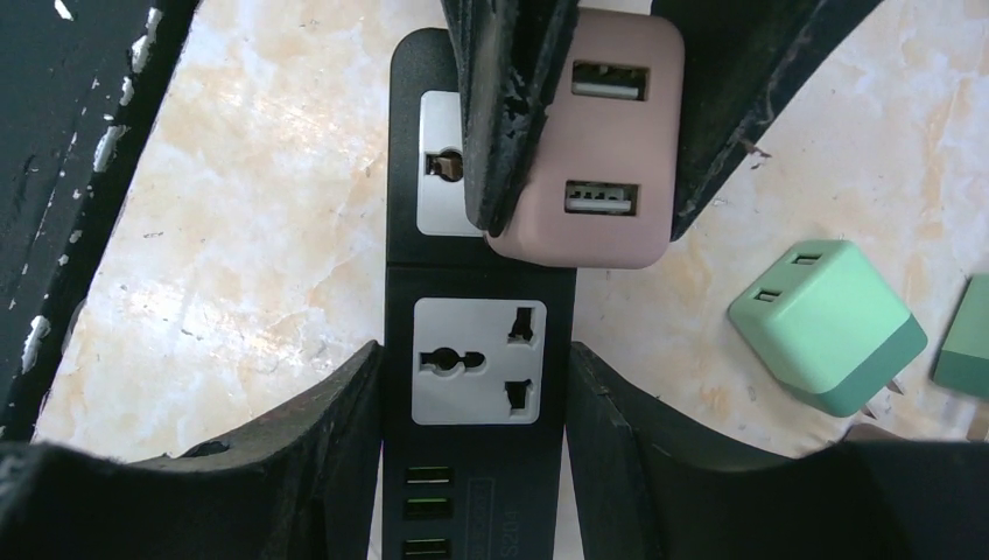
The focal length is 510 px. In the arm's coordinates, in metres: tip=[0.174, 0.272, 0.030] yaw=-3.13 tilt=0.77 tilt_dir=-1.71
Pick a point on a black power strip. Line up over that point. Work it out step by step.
Black power strip: at (471, 473)
Going straight down, the gripper lands at: (481, 352)
Gap right in the image ≈ -0.004 m
Gap up in the image ≈ -0.029 m
Image right, in the arm's axes = (cos(yaw), sin(yaw)) = (cos(-3.13), sin(-3.13)) = (-1.000, -0.012)
Image up, in the arm's axes = (-sin(yaw), cos(yaw)) = (0.012, -1.000)
Move = gap right · image right + gap up · image up = -0.004 · (-1.000, -0.012) + (-0.029) · (0.012, -1.000) = (0.004, 0.029) m
Goal = tip + move = (0.174, 0.272) + (0.004, 0.029) = (0.178, 0.301) m
Distance to move = √(0.004² + 0.029²) = 0.029 m
Lined up to begin with (within 0.02 m)? 0.029 ≥ 0.02, so no
